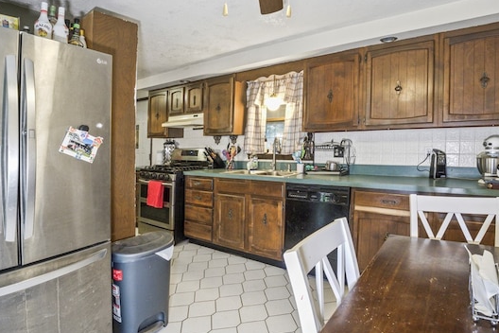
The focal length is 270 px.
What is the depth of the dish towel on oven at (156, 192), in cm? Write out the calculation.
Edge pixels: (155, 180), (154, 207)
Physical span ~ 34.1 cm
Span in pixels = sqrt((155 - 154)**2 + (207 - 180)**2) = 27 px
Distance = focal length * physical span / span in pixels = 270 * 34.1 / 27 = 341.0 cm
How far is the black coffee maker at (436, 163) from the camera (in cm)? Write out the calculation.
Edge pixels: (437, 149), (437, 178)
Physical span ~ 25.5 cm
Span in pixels = 178 - 149 = 29 px
Distance = focal length * physical span / span in pixels = 270 * 25.5 / 29 = 237.4 cm
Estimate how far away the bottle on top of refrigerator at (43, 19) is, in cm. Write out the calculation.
Edge pixels: (43, 1), (43, 37)
Physical span ~ 20.1 cm
Span in pixels = 37 - 1 = 36 px
Distance = focal length * physical span / span in pixels = 270 * 20.1 / 36 = 150.8 cm
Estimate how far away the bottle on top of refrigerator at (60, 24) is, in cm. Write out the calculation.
Edge pixels: (61, 6), (60, 41)
Physical span ~ 21.0 cm
Span in pixels = sqrt((61 - 60)**2 + (41 - 6)**2) = 35 px
Distance = focal length * physical span / span in pixels = 270 * 21.0 / 35 = 162.0 cm
